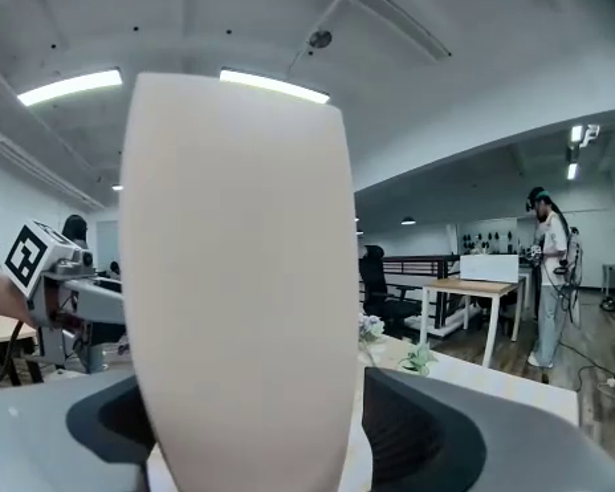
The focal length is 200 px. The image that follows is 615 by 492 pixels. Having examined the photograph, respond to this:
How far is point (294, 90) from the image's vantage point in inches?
75.11

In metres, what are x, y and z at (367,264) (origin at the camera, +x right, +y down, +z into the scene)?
(0.730, 0.215, 2.431)

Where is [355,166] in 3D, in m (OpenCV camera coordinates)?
(0.854, -1.370, 3.449)

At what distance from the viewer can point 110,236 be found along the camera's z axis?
11.864 ft

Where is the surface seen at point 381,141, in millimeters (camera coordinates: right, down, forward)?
(1150, -1592, 2943)

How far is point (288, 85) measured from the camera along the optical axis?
1824 millimetres

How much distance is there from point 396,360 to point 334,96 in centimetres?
372.3

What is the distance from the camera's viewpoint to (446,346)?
6.323ft

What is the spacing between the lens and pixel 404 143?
261.0cm

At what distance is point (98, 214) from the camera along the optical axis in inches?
137.38

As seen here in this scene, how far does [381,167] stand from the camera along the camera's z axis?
9.880ft

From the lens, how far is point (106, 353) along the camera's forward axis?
1.419 meters

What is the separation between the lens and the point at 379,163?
3.021 metres
